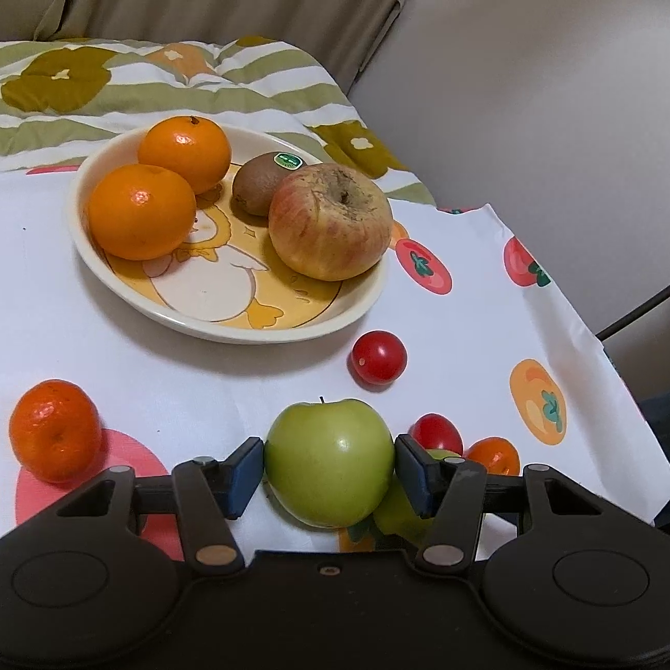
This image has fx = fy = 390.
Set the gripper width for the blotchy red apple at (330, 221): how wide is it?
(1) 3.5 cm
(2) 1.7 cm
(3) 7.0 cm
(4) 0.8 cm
(3)
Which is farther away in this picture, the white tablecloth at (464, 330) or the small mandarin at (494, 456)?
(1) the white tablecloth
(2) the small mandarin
(1)
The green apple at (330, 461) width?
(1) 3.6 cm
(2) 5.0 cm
(2)
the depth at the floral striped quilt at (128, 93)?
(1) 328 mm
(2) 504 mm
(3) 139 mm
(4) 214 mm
(2)
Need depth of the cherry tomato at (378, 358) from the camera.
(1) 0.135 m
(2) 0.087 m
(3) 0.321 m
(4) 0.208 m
(4)
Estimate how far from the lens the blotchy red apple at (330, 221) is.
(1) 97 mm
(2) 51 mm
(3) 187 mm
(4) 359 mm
(3)
